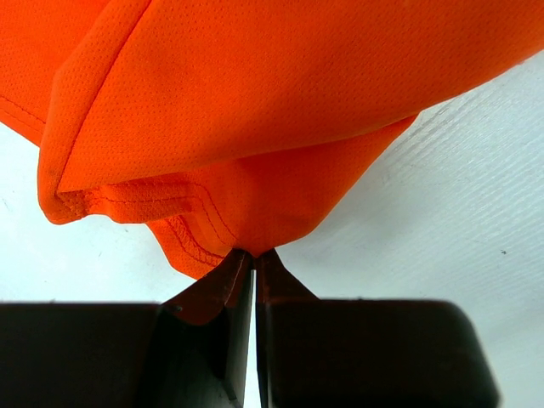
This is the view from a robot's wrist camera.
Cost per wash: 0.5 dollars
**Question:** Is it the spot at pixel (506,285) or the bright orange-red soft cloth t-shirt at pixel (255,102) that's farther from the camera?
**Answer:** The spot at pixel (506,285).

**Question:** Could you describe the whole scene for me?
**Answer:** A bright orange-red piece of stitched fabric lies bunched and folded over a pale surface. Two dark gripper jaws reach in from the bottom, their tips meeting at the edge of the cloth.

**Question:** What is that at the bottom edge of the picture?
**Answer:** Dark gripper jaws

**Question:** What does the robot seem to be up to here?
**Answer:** It seems to be gripping or handling a piece of fabric, perhaps to fold or move it.

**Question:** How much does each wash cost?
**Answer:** 0.5 dollars

